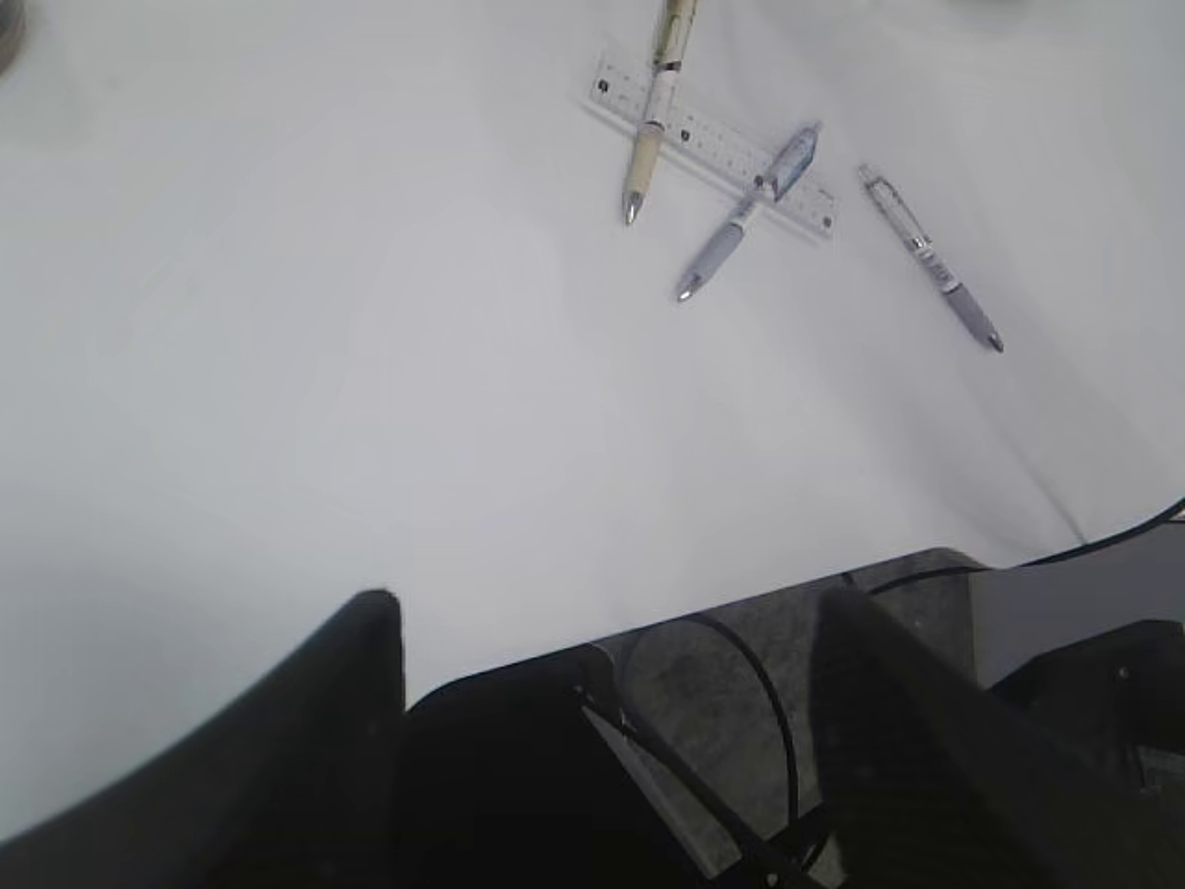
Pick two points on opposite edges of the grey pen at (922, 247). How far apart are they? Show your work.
Actual size ≈ 15.2 cm
Edge pixels: (862, 165), (999, 351)
Apparent size = √((999 − 862)² + (351 − 165)²) = 231 px
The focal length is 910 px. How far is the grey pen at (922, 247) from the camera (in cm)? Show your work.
Depth = focal length × actual size / apparent size = 910 × 15.2 / 231 = 59.9 cm
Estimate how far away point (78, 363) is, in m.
0.343
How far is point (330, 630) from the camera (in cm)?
10.5
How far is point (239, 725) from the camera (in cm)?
8.5
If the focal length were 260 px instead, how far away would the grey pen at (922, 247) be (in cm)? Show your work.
Depth = focal length × actual size / apparent size = 260 × 15.2 / 231 = 17.1 cm
